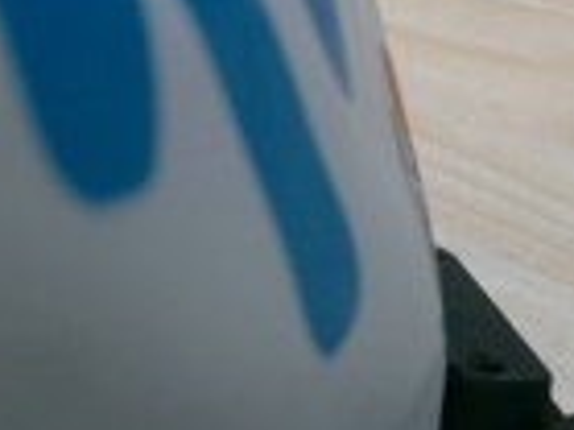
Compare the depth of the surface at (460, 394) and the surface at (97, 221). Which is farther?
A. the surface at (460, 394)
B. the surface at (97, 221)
A.
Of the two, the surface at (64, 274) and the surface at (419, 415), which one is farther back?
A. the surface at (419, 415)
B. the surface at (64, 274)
A.
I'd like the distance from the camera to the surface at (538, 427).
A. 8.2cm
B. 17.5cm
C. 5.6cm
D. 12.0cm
A.
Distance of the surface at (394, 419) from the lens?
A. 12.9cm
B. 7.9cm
B.
